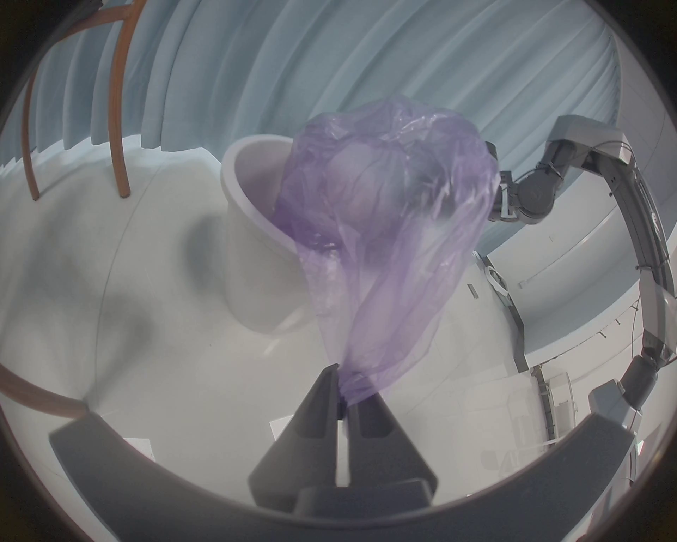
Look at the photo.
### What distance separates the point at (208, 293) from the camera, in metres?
0.274 metres.

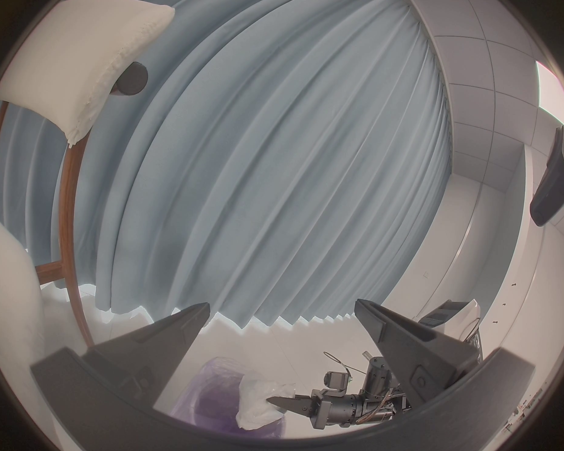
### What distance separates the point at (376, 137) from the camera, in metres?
0.645 metres.

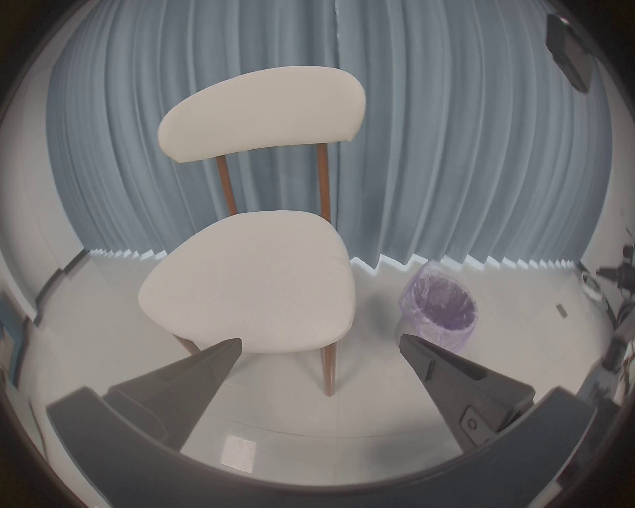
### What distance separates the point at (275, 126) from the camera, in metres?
0.312 metres.

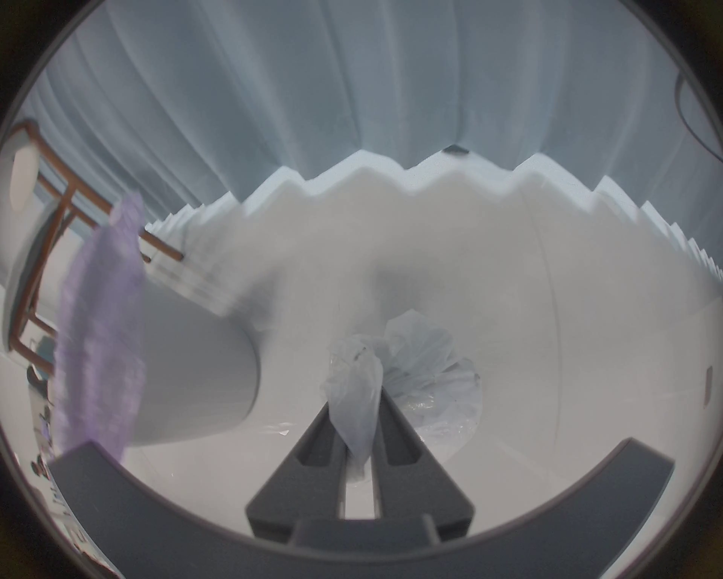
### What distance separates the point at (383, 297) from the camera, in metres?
0.256 metres.

